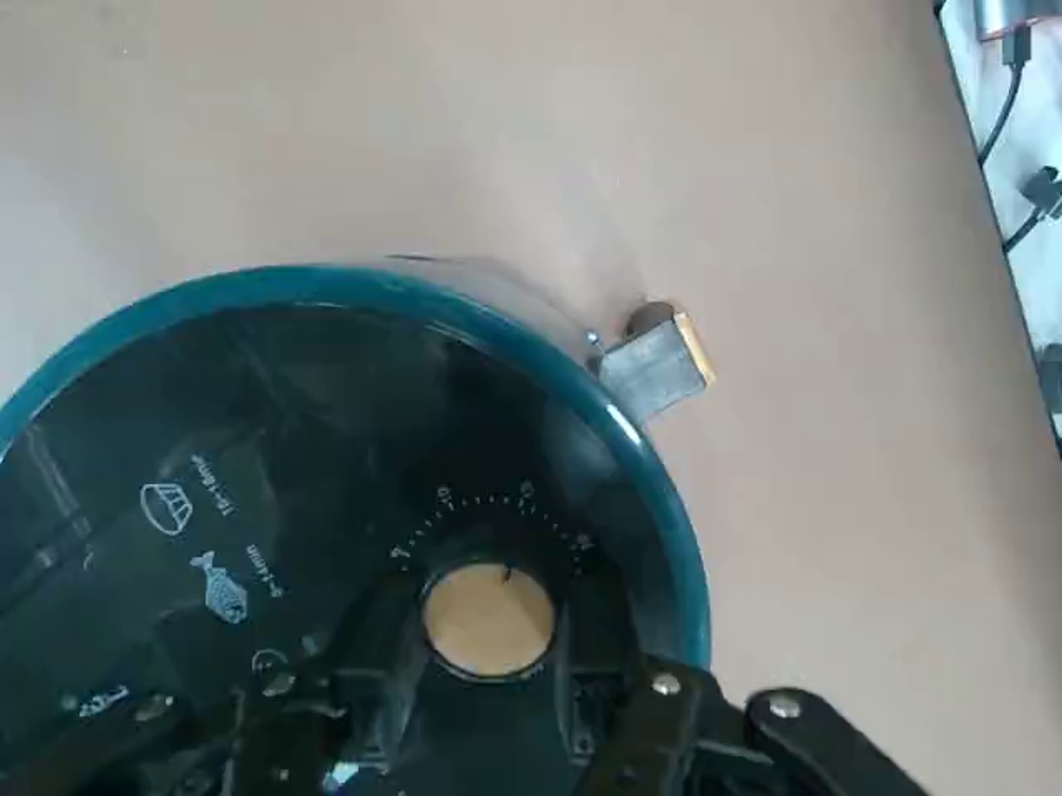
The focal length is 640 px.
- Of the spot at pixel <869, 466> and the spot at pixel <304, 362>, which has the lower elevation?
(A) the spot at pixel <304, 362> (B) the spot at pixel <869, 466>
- B
